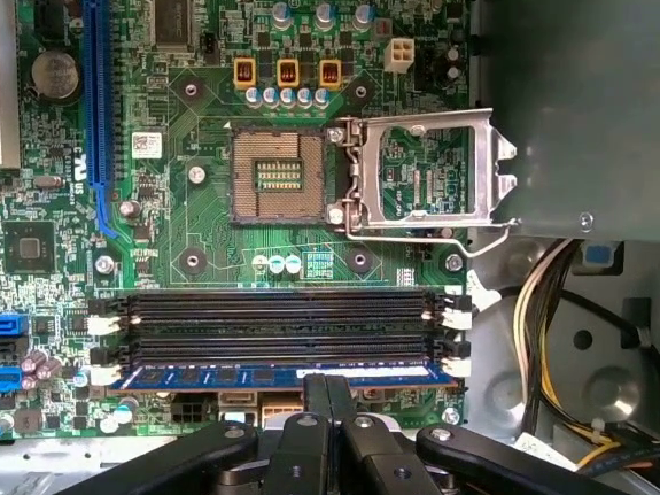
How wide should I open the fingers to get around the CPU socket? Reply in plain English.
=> roughly 1.6 inches
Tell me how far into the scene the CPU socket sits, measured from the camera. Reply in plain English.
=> Depth: 7.9 inches.
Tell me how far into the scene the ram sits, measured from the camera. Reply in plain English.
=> It's 7.3 inches away.
